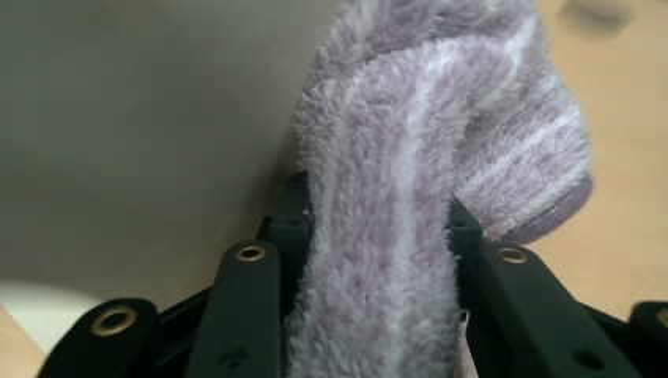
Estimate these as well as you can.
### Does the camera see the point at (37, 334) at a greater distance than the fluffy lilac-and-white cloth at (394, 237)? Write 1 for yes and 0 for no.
1

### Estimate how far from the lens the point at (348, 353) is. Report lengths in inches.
2.4 in

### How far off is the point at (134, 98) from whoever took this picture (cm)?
20.2 cm

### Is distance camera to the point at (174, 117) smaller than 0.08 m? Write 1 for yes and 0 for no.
0

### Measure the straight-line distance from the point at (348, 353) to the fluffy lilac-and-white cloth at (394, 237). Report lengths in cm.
2.4 cm

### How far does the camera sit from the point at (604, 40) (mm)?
278 mm

